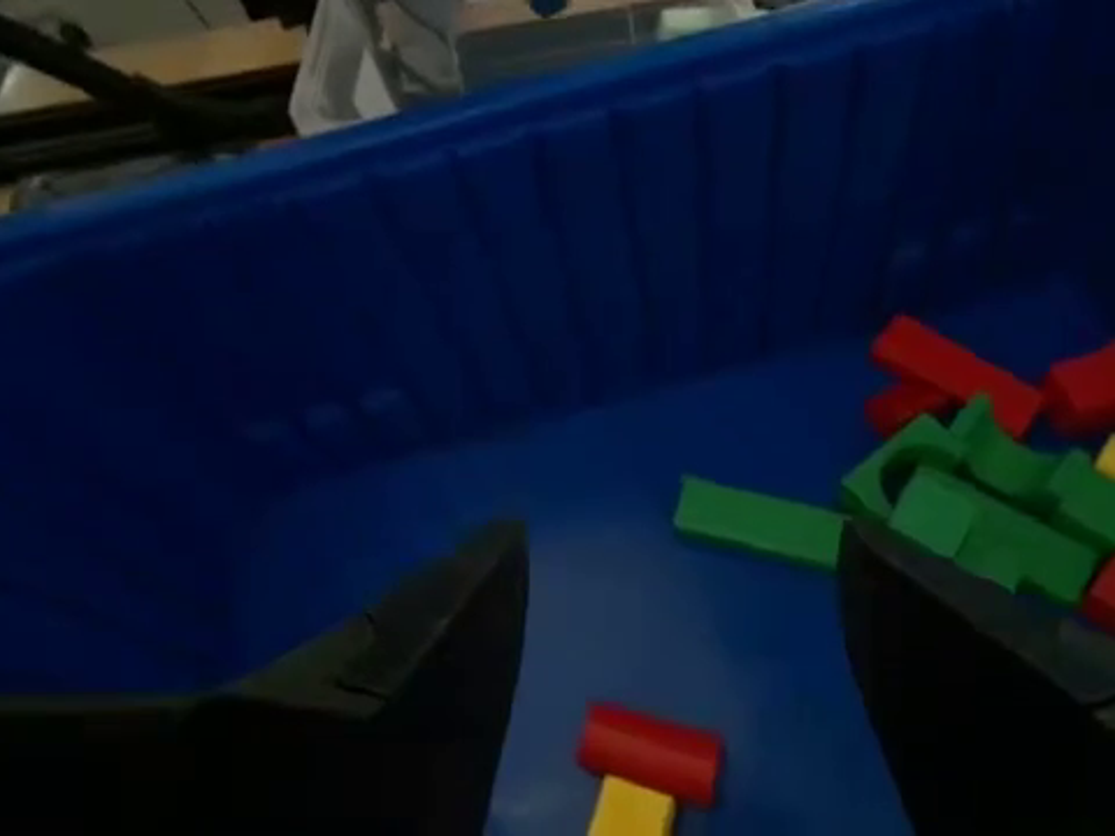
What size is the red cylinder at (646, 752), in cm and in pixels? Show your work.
True span ≈ 5.7 cm
Edge pixels: (583, 734), (715, 772)
Span in the image = sqrt((715 - 583)^2 + (772 - 734)^2) = 137 px
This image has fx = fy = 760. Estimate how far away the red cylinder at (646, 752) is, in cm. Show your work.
Distance = focal length * true span / span in the image = 760 * 5.7 / 137 = 31.6 cm
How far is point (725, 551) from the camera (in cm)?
38.7
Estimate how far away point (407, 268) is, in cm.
33.3
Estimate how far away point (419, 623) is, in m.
0.072
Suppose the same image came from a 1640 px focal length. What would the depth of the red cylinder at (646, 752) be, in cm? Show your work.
Distance = focal length * true span / span in the image = 1640 * 5.7 / 137 = 68.2 cm
